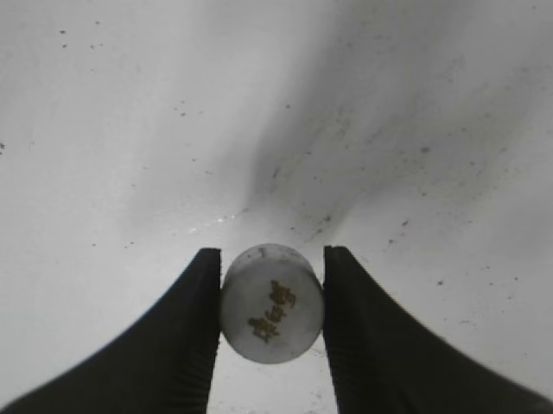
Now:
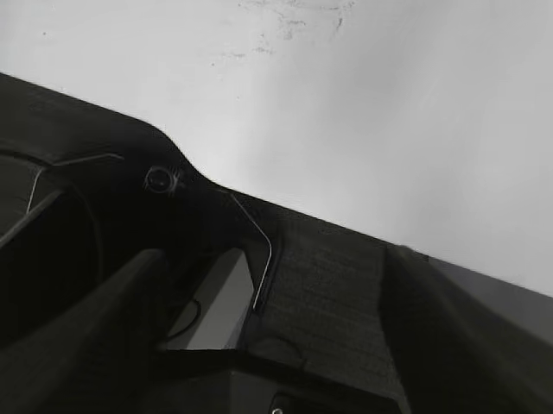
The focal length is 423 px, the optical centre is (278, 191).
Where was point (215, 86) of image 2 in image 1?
out of view
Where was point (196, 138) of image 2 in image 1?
out of view
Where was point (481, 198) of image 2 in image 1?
out of view
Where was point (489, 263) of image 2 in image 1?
out of view
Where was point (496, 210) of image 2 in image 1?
out of view
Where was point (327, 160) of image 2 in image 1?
out of view
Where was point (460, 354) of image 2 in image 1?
on the gripper
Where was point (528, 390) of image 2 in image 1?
on the gripper
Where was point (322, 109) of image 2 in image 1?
out of view
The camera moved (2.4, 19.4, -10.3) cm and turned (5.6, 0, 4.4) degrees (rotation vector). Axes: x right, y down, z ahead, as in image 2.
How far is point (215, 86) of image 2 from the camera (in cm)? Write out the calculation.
Same point in image 1: out of view, so can't triangulate
Depth ≈ 27.5 cm
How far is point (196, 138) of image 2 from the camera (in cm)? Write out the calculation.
Same point in image 1: out of view, so can't triangulate
Depth ≈ 28.3 cm
